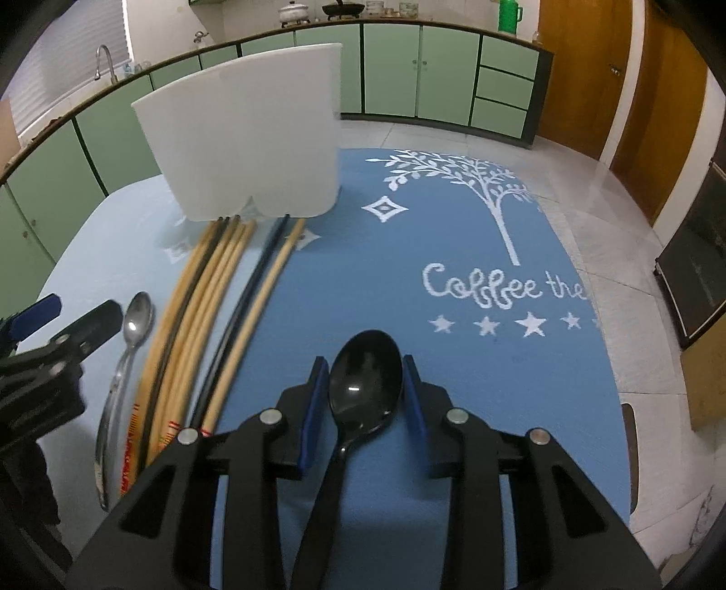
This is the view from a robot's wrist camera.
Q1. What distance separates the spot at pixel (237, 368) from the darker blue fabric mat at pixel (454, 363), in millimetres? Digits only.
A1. 109

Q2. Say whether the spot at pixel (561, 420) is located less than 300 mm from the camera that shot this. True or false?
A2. true

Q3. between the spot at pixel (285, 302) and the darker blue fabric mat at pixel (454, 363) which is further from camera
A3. spot at pixel (285, 302)

